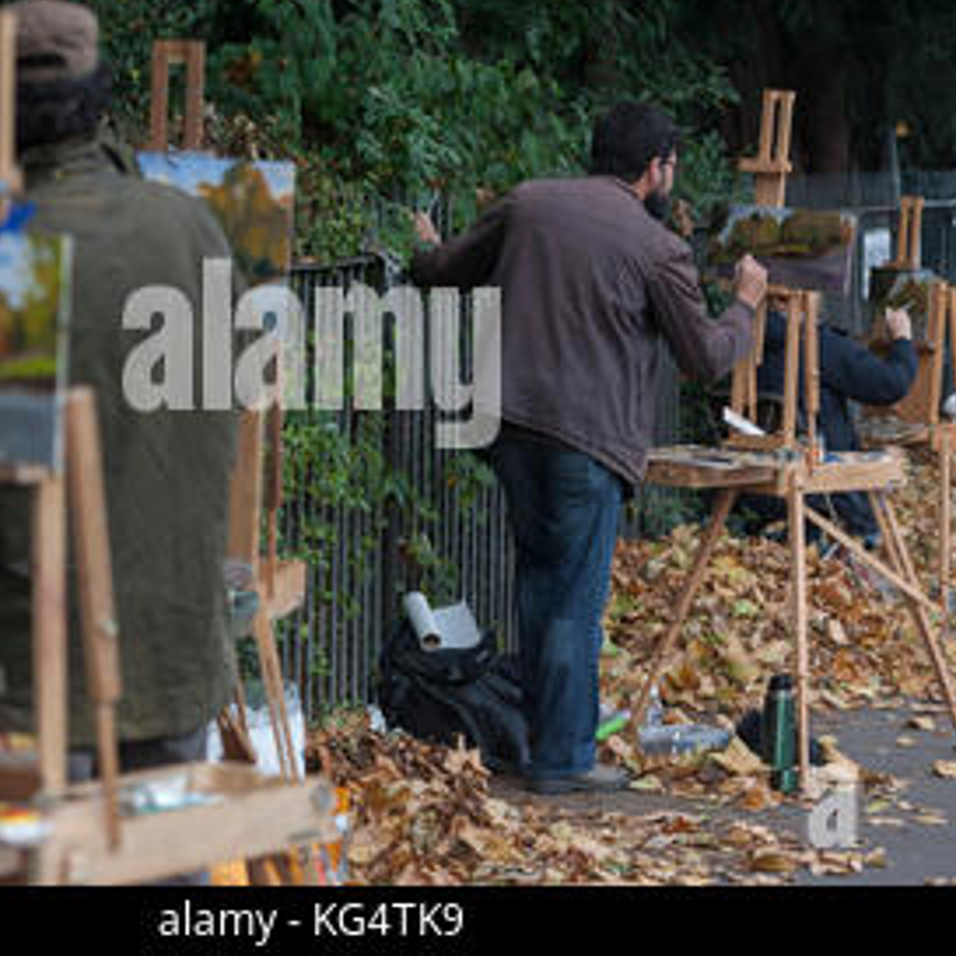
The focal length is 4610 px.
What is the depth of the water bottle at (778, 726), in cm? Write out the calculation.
Edge pixels: (778, 673), (782, 792)
True span ≈ 40.3 cm
Apparent span = √((782 − 778)² + (792 − 673)²) = 119 px
Distance from the camera = focal length × true span ÷ apparent span = 4610 × 40.3 ÷ 119 = 1561.2 cm
